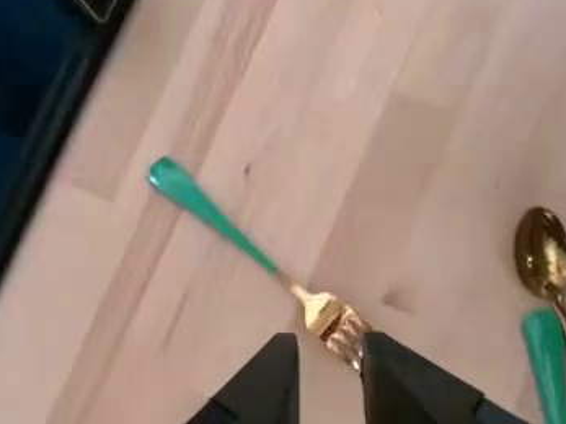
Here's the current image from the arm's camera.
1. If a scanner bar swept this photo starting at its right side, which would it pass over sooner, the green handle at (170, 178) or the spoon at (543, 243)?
the spoon
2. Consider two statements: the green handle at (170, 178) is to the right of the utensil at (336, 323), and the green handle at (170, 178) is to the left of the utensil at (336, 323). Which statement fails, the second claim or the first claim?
the first claim
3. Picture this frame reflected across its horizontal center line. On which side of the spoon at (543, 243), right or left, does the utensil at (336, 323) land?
left
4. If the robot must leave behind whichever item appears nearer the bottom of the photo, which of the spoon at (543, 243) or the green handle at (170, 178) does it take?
the green handle
